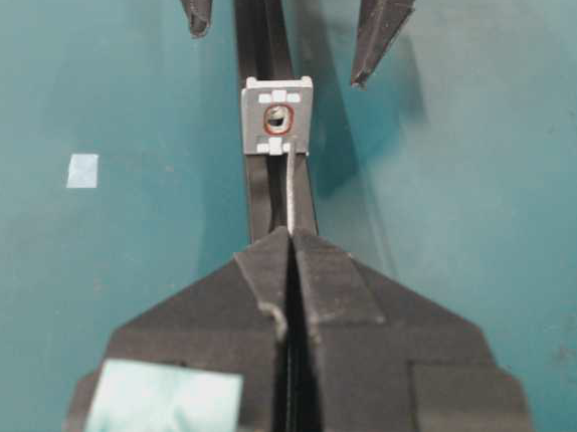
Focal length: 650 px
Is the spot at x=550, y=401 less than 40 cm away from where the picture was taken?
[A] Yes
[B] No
A
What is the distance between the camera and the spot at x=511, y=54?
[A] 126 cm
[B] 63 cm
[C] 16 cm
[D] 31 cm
D
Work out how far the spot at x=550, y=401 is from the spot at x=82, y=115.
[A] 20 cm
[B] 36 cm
A
